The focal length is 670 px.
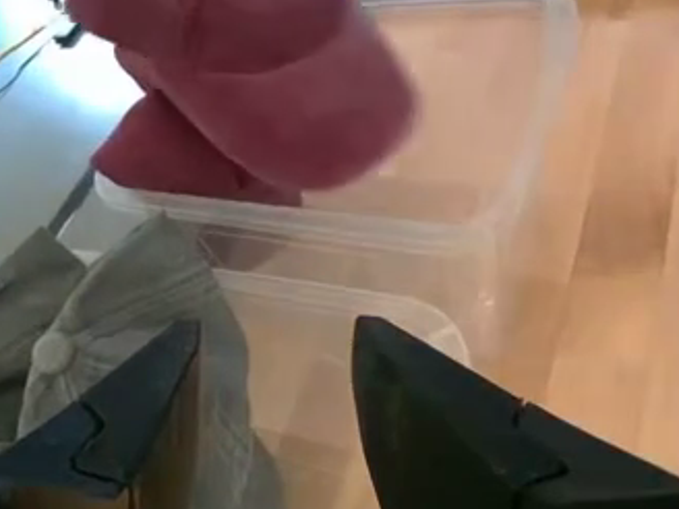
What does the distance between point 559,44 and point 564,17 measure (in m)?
0.020

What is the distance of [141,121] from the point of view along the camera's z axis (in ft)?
1.216

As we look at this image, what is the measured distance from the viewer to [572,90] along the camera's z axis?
0.549m

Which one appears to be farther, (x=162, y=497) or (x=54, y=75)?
(x=54, y=75)

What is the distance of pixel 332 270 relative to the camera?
343mm

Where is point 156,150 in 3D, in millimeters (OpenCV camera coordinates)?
(-105, -60, 371)

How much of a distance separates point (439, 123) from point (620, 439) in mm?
284

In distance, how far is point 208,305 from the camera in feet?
1.008

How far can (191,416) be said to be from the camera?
0.292 ft

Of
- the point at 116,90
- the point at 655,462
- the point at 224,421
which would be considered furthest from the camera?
the point at 116,90

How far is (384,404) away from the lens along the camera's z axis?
0.094 m

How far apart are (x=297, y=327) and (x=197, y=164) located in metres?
0.122

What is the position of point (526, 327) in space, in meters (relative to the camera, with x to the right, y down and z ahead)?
(0.112, 0.045, 0.440)

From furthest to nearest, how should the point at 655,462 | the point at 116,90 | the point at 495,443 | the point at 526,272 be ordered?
the point at 116,90, the point at 526,272, the point at 655,462, the point at 495,443

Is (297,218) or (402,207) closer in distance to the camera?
(297,218)

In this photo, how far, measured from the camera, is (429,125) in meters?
0.572

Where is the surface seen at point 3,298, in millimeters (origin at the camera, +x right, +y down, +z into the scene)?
(-166, 22, 309)

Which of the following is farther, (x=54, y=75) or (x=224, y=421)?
(x=54, y=75)

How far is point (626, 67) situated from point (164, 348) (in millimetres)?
538

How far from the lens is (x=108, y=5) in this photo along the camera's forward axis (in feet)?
0.943

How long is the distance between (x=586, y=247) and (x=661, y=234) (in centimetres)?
4.2

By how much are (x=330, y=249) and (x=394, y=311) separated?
0.054 meters

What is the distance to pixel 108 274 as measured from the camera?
28.5cm
